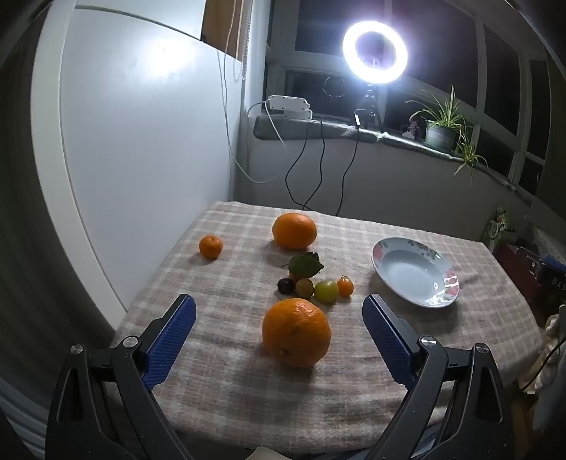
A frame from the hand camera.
Give me the depth of the point at <267, 113>. Use m. Leave out the unit.
Answer: 0.627
In the actual world, the point at <362, 64> is how far from the point at <254, 64>, in m? Leave out the unit.
Answer: 0.409
Depth estimate for the point at <254, 64>, please. Use m. Leave out the unit.
Answer: 0.633
depth of the point at <200, 354>
Use m. Leave out the unit.
Answer: 0.207
